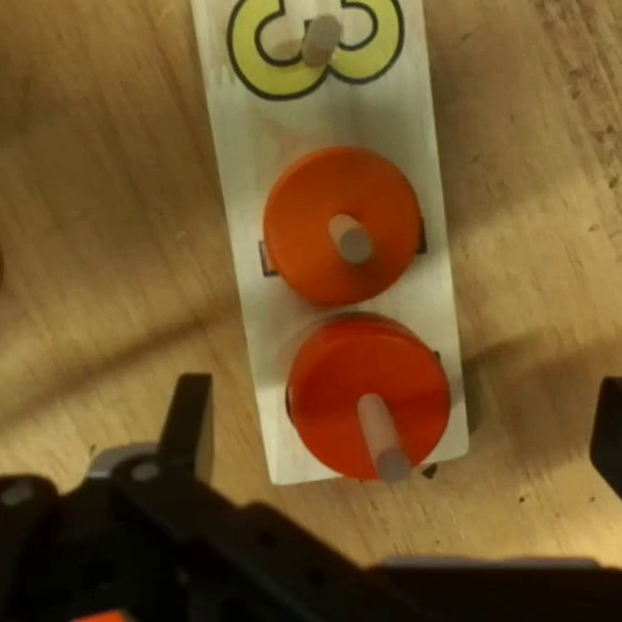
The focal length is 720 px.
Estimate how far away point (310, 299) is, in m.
0.173
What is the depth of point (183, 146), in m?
0.184
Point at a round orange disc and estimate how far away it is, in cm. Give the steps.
Location: (363, 358)
Edges: (292, 420), (442, 369)
Size in the image = √((442 - 292)² + (420 - 369)²) = 158 px
Actual size ≈ 3.7 cm
Distance = focal length · actual size / size in the image = 720 · 3.7 / 158 = 16.9 cm
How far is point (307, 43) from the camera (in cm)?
16.1
